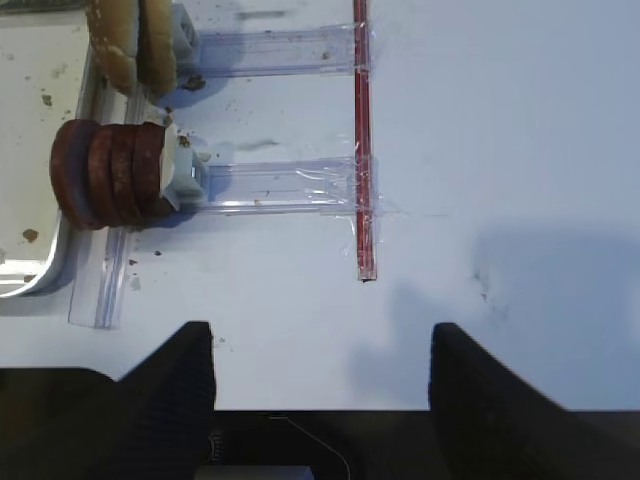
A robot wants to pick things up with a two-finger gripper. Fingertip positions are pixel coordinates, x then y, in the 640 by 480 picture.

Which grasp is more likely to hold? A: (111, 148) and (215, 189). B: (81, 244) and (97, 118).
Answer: B

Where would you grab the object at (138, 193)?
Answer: [[74, 235], [185, 130]]

